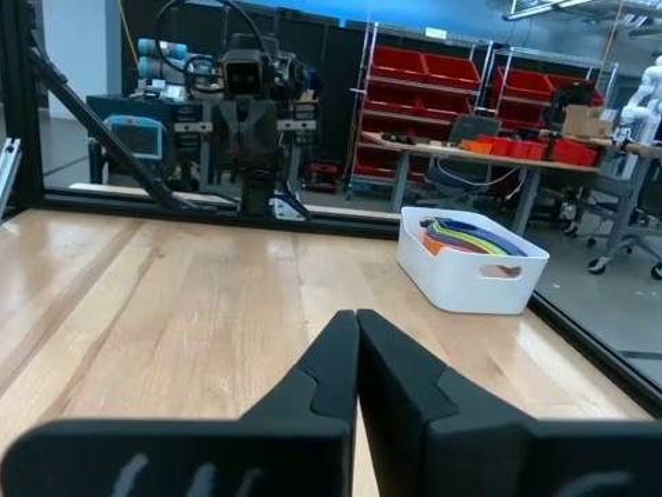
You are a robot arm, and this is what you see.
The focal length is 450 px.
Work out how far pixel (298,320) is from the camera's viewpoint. 46.7 centimetres or so.
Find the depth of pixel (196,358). 37.9 centimetres or so.
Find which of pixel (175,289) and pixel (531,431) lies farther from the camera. Pixel (175,289), by depth.
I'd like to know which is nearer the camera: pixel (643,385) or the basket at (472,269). Pretty sure it's pixel (643,385).
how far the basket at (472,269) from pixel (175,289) Best guess: 33.5 centimetres.
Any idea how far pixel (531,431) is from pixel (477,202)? I'd say 410.4 centimetres.
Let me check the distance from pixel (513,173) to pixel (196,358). approx 371.7 centimetres
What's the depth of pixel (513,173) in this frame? 367.0 centimetres or so.
